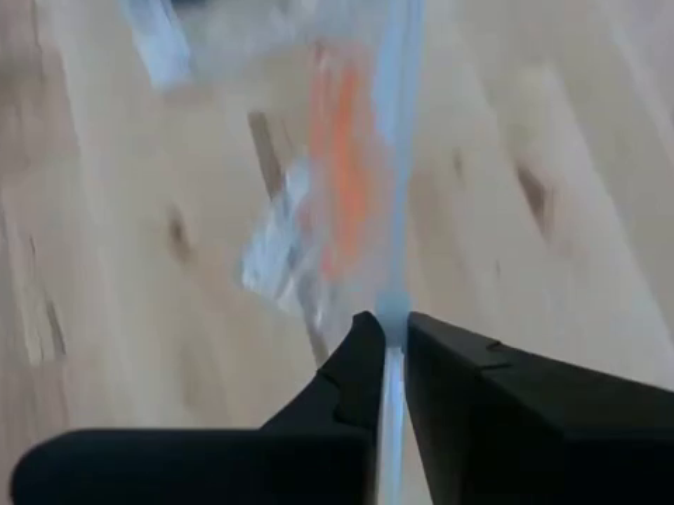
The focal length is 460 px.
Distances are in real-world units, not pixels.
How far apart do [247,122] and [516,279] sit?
0.164 m

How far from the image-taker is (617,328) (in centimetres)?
22.9

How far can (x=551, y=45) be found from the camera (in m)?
0.260

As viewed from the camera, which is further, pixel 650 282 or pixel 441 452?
pixel 650 282

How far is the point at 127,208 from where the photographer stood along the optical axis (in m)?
0.236

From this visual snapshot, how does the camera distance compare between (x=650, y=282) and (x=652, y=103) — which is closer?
(x=650, y=282)

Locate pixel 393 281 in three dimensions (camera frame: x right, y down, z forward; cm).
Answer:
(2.9, 1.5, 23.1)

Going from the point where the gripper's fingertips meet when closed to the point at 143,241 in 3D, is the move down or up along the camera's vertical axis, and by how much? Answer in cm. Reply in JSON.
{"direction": "up", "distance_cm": 2.5}

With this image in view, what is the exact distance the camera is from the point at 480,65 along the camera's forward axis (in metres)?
0.256

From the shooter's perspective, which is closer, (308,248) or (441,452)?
(441,452)

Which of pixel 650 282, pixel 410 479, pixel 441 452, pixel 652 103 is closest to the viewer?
pixel 441 452

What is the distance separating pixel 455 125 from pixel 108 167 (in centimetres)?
18.7

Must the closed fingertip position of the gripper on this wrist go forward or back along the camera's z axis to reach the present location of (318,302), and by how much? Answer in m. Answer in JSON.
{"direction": "forward", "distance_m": 0.119}

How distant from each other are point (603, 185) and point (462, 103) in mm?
88

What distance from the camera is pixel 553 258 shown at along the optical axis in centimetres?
23.5

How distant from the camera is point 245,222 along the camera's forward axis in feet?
0.773

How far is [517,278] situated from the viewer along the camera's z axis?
233mm

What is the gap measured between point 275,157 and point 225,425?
0.450 feet

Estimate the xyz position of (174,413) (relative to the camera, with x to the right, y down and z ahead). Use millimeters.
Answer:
(-77, 77, 217)

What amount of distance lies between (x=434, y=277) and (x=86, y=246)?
178 millimetres

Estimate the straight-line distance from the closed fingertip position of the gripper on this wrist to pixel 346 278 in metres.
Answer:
0.122

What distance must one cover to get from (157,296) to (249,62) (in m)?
0.137

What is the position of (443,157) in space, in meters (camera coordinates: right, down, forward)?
(0.057, -0.051, 0.245)

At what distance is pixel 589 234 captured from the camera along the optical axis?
23.8cm

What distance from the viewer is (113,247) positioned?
0.760ft

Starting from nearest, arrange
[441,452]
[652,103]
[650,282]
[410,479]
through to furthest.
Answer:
[441,452] → [410,479] → [650,282] → [652,103]

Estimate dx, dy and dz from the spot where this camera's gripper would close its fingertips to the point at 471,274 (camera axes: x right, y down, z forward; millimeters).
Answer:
(57, -8, 124)
